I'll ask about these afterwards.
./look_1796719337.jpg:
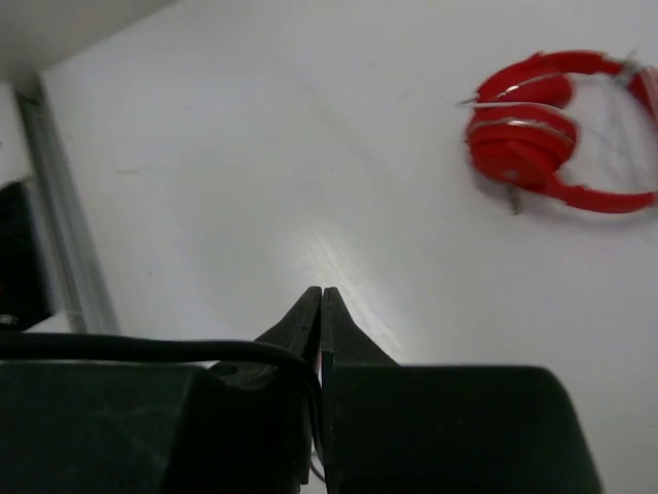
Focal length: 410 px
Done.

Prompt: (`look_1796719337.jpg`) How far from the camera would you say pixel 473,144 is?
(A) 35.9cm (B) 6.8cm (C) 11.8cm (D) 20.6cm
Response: (A) 35.9cm

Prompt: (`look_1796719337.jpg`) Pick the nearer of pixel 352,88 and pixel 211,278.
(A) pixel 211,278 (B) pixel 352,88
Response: (A) pixel 211,278

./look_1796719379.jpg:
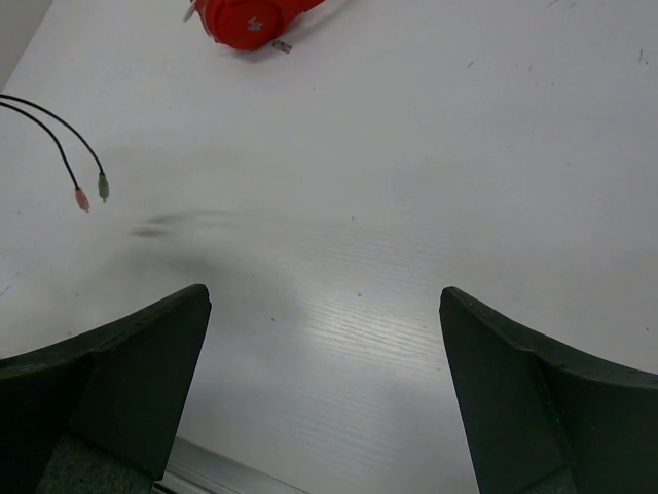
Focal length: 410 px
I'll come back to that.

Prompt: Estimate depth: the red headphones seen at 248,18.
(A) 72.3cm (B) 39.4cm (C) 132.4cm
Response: (B) 39.4cm

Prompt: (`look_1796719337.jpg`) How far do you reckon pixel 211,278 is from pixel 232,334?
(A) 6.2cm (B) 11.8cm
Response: (A) 6.2cm

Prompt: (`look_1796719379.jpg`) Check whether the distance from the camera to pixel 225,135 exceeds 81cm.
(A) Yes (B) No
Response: (B) No

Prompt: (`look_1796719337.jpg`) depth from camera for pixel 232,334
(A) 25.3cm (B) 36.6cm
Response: (B) 36.6cm

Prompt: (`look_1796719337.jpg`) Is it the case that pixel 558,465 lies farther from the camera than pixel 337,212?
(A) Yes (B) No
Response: (B) No

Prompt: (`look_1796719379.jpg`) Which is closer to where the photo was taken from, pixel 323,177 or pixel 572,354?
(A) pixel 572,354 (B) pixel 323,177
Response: (A) pixel 572,354

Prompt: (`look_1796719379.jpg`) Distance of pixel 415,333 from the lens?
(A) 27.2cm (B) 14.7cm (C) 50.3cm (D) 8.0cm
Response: (A) 27.2cm

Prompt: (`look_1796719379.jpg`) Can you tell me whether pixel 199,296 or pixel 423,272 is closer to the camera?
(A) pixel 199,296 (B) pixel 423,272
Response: (A) pixel 199,296

